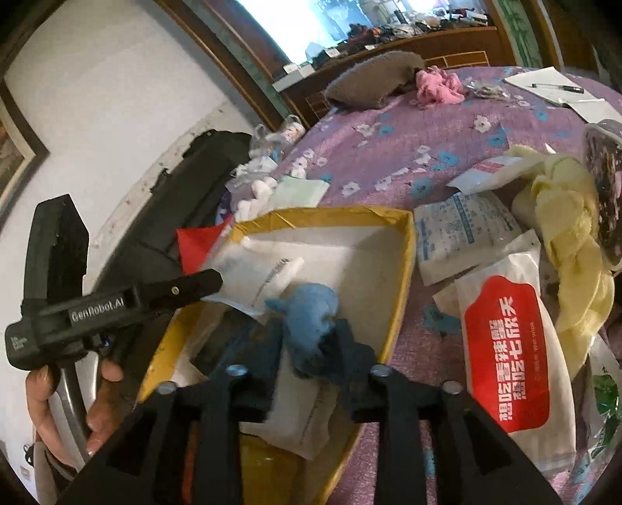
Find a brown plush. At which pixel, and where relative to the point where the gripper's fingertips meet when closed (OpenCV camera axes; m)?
(373, 78), offset (0.126, -0.398, 0.225)

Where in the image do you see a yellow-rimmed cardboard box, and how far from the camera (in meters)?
[404,272], 0.121 meters

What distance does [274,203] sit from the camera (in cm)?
29.5

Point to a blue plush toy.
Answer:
[313, 314]

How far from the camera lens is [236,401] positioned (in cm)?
6.5

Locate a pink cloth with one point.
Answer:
[437, 87]

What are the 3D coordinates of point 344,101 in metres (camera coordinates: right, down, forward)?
(0.073, -0.325, 0.402)

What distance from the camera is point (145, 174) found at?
103.8 centimetres

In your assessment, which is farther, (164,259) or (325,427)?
(164,259)

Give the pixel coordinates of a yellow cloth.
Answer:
(572, 233)

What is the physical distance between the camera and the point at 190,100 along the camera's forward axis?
1151mm

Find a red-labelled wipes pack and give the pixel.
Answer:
(509, 349)

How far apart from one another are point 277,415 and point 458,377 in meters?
0.108

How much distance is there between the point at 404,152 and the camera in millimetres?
251

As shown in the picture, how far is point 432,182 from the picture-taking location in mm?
192

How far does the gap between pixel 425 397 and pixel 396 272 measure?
0.108 metres

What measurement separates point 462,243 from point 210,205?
3.813 ft

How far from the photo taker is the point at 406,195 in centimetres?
19.9

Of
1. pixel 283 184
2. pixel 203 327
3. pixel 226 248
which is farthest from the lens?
pixel 283 184

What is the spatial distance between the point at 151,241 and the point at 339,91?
98.3cm

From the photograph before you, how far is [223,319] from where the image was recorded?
17.7cm

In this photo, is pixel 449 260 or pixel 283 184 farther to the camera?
pixel 283 184

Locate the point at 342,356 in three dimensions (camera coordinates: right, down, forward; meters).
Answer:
(0.013, 0.035, 0.085)
